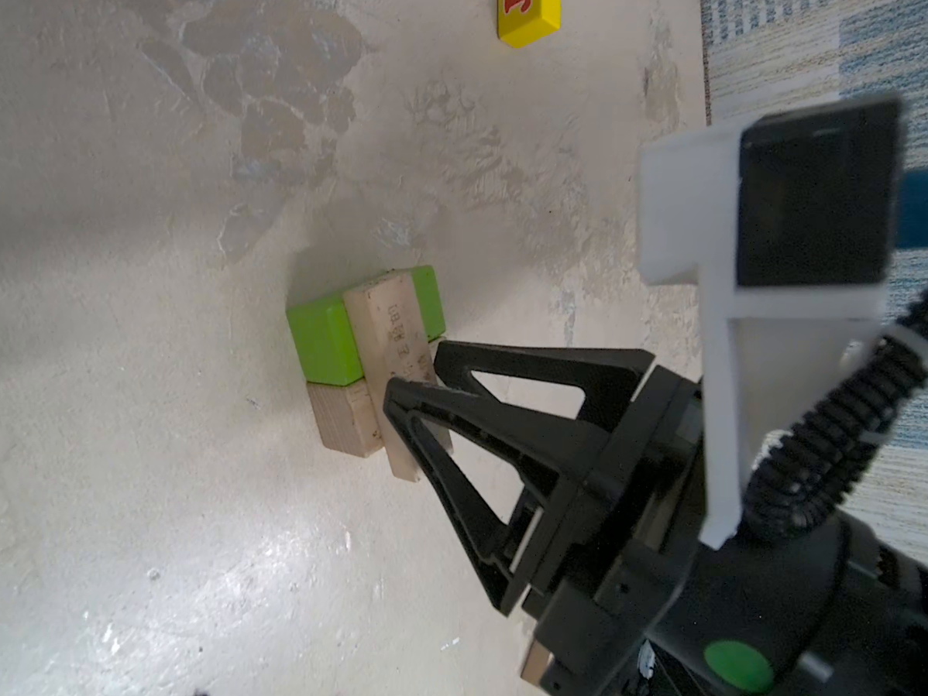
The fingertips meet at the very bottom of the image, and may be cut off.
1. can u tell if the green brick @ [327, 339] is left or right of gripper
left
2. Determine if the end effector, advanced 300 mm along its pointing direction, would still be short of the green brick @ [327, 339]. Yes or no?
No
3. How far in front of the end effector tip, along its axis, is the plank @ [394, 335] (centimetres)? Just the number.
12.1
